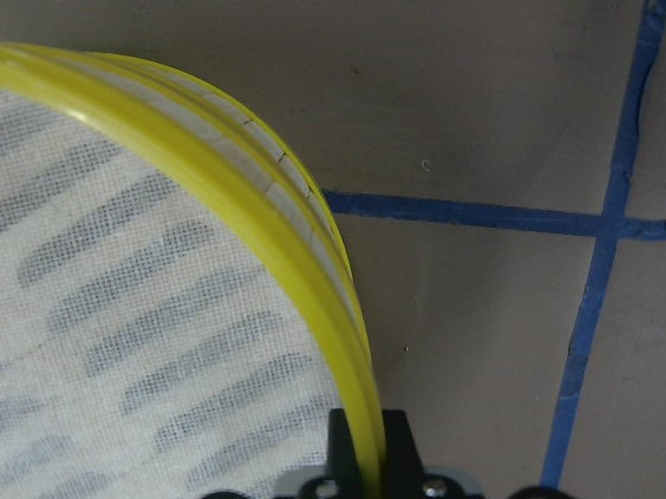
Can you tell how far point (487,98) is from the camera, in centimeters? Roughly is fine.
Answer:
23cm.
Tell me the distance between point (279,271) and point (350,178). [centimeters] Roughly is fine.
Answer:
13cm.
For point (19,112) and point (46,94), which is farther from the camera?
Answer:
Point (19,112).
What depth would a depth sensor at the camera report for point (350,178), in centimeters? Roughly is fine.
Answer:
24cm.
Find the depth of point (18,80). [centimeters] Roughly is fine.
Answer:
11cm.
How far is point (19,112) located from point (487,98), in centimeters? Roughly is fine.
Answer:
17cm.
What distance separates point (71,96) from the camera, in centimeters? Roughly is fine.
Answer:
11cm.
